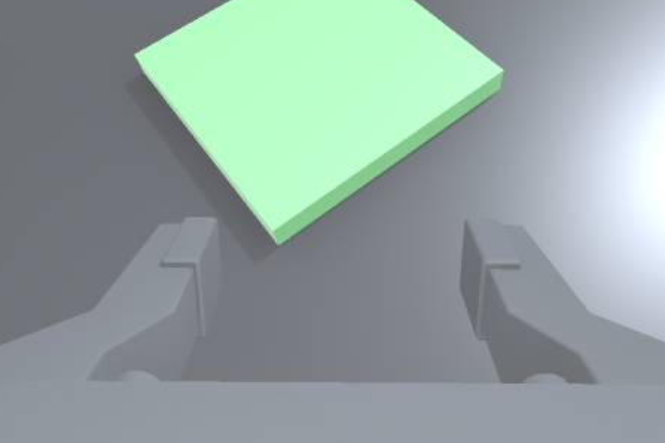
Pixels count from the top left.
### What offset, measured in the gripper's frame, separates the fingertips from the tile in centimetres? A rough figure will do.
It needs 1 cm to the left, 2 cm up and 7 cm forward.

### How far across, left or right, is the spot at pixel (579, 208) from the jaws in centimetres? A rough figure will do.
Close to 6 cm to the right.

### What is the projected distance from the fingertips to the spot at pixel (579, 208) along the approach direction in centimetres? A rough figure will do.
The spot at pixel (579, 208) is 4 cm ahead.

